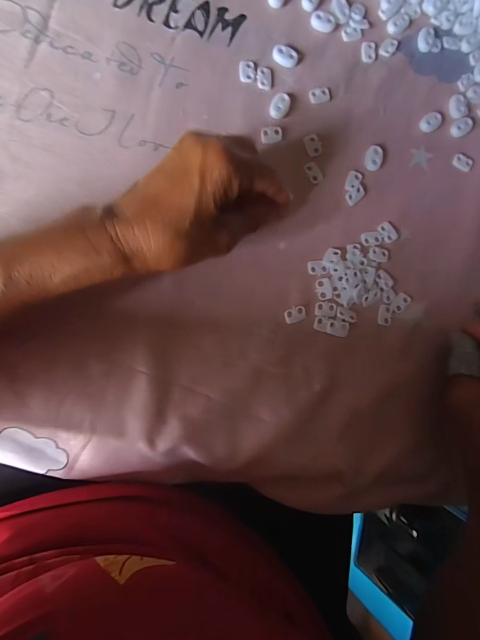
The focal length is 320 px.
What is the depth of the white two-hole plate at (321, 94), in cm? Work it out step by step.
Endpoints: (308, 96), (331, 96)
Actual span ~ 2.0 cm
Apparent span = 331 - 308 = 23 px
Depth = focal length * actual span / apparent span = 320 * 2.0 / 23 = 27.8 cm
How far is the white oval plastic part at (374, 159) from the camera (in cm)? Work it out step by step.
Endpoints: (374, 144), (374, 171)
Actual span ~ 2.4 cm
Apparent span = 171 - 144 = 27 px
Depth = focal length * actual span / apparent span = 320 * 2.4 / 27 = 28.4 cm
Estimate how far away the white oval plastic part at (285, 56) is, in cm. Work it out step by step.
Endpoints: (272, 56), (299, 56)
Actual span ~ 2.4 cm
Apparent span = 299 - 272 = 27 px
Depth = focal length * actual span / apparent span = 320 * 2.4 / 27 = 28.4 cm
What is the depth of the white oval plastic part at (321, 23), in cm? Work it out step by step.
Endpoints: (310, 22), (336, 22)
Actual span ~ 2.4 cm
Apparent span = 336 - 310 = 26 px
Depth = focal length * actual span / apparent span = 320 * 2.4 / 26 = 29.5 cm
